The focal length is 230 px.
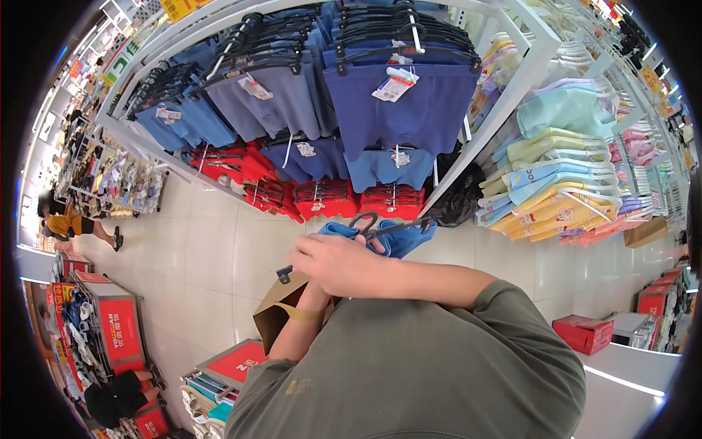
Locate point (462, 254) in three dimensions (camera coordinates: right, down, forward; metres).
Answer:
(0.691, 0.208, 1.441)

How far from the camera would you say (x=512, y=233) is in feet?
3.045

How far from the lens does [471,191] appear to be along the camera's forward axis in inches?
43.49

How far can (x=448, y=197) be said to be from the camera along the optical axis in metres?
1.231

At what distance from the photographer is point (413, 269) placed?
0.293m

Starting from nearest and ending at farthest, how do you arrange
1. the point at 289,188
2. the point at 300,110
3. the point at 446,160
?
the point at 300,110 < the point at 289,188 < the point at 446,160

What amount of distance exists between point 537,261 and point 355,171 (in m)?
1.536

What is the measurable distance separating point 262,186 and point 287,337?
1.018m

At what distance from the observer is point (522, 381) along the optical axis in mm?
128

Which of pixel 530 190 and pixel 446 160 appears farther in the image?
pixel 446 160

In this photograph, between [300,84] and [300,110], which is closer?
[300,84]

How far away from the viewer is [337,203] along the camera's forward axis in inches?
45.44

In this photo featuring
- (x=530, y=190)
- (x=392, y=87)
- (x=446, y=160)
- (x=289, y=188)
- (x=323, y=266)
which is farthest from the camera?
(x=446, y=160)

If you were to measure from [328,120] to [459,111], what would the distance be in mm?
351

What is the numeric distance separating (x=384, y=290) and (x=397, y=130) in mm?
417

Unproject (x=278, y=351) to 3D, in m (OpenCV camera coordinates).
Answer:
(-0.157, 0.235, 0.347)

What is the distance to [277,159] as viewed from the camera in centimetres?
78.5

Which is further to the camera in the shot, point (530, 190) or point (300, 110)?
point (530, 190)

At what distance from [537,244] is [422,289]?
1631mm

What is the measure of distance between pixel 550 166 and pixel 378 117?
539 millimetres

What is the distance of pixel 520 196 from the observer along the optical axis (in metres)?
0.630

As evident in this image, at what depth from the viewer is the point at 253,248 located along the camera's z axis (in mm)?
1544

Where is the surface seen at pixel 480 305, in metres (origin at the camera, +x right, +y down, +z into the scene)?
(0.178, 0.122, 0.290)
